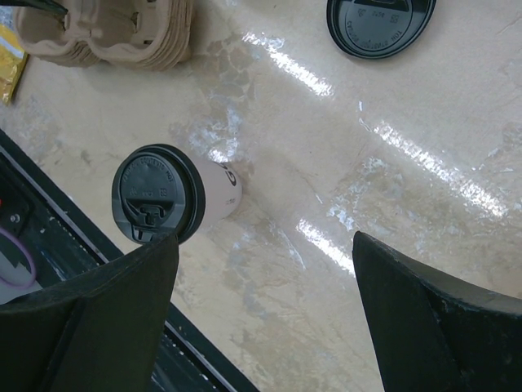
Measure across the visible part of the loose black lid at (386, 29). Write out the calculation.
True size ≈ 8.2 cm
Edge pixels: (329, 29), (423, 29)
Apparent size = 423 - 329 = 94 px
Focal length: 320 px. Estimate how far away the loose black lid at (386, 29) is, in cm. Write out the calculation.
Depth = focal length × true size / apparent size = 320 × 8.2 / 94 = 27.9 cm
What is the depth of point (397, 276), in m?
0.097
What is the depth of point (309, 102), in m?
0.328
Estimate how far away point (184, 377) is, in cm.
41.2
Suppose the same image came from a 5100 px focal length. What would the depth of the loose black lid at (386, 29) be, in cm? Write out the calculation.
Depth = focal length × true size / apparent size = 5100 × 8.2 / 94 = 444.9 cm
